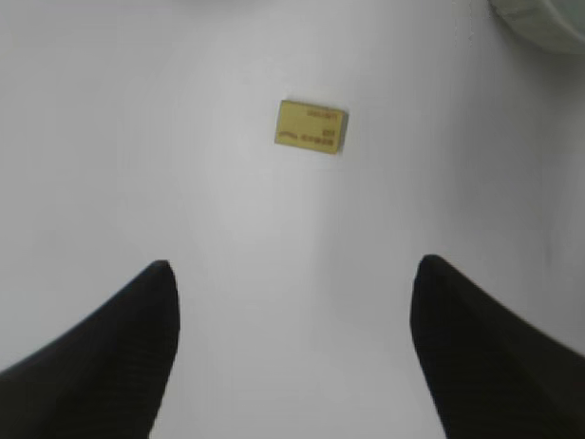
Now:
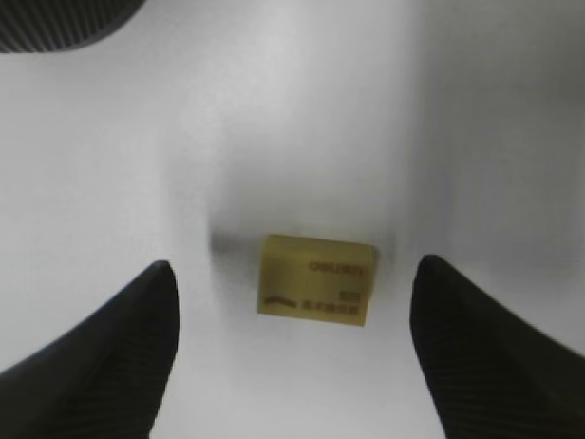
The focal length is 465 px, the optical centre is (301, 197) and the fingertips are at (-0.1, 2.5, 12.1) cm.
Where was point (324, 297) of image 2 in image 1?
[314, 133]
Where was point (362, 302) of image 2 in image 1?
[336, 137]
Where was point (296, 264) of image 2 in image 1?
[299, 111]
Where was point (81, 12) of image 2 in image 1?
out of view
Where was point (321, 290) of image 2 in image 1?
[312, 128]
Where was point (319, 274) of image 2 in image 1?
[312, 117]
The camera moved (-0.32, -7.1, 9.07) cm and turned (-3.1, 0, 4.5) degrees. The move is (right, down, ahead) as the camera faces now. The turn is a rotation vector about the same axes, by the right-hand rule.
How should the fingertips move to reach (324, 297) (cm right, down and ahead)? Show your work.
Same point in image 1: (314, 133)
Lens distortion: small
Without the rotation = (314, 133) rotated by (3.1, 0, -4.5) degrees = (308, 106)
Disparity in y = 106 − 297 = -191 px
Pixels from centre = 106 − 197 = -91 px
Depth = (focal length × move down − pixels from centre × move ahead) ÷ disparity = (465 × (-7.1) − (-91) × 9.07) ÷ (-191) = (-3301.5 − (-825.37)) ÷ (-191) = -2476.13 ÷ (-191) = 13.0 cm
Right of the camera = (x − centre x) × depth ÷ focal length = (324 − 301) × 13.0 ÷ 465 = 0.6 cm
Down from the camera = (y − centre y) × depth ÷ focal length = (297 − 197) × 13.0 ÷ 465 = 2.8 cm
From the fingertips = (right, down, depth) − fingertips = (0.6, 2.8, 13.0) − (-0.1, 2.5, 12.1) = (0.7, 0.3, 0.9) cm
Would the fingertips close on that exact spot? maybe
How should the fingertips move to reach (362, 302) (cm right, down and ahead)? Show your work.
Same point in image 1: (336, 137)
Lens distortion: small
Without the rotation = (336, 137) rotated by (3.1, 0, -4.5) degrees = (330, 109)
Disparity in y = 109 − 302 = -193 px
Pixels from centre = 109 − 197 = -88 px
Depth = (focal length × move down − pixels from centre × move ahead) ÷ disparity = (465 × (-7.1) − (-88) × 9.07) ÷ (-193) = (-3301.5 − (-798.16)) ÷ (-193) = -2503.34 ÷ (-193) = 13.0 cm
Right of the camera = (x − centre x) × depth ÷ focal length = (362 − 301) × 13.0 ÷ 465 = 1.7 cm
Down from the camera = (y − centre y) × depth ÷ focal length = (302 − 197) × 13.0 ÷ 465 = 2.9 cm
From the fingertips = (right, down, depth) − fingertips = (1.7, 2.9, 13.0) − (-0.1, 2.5, 12.1) = (1.8, 0.4, 0.9) cm
Would the fingertips close on that exact spot? maybe
